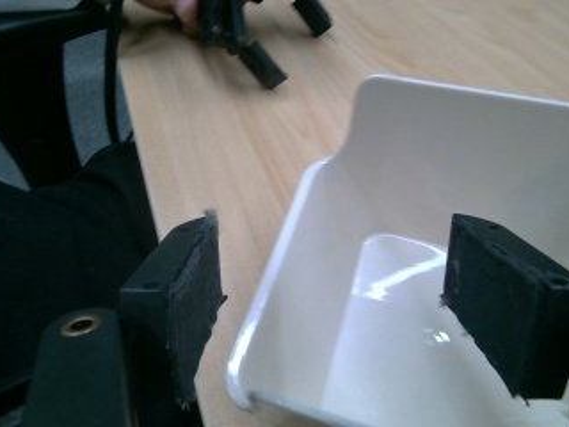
Input: what is distance of the desk at pixel (217, 134) to the camera
Output: 30.8 centimeters
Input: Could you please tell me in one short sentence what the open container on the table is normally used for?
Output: It is normally used for holding or storing items.
Input: Kindly provide the distance between the desk at pixel (217, 134) and the spot at pixel (333, 47).
Output: 16.1 centimeters
Input: Give the depth of the white box at pixel (495, 169) relative to the camera.
Output: 19.3 centimeters
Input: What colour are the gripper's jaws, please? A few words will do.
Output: Black or very dark grey
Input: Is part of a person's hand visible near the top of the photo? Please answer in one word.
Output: Yes
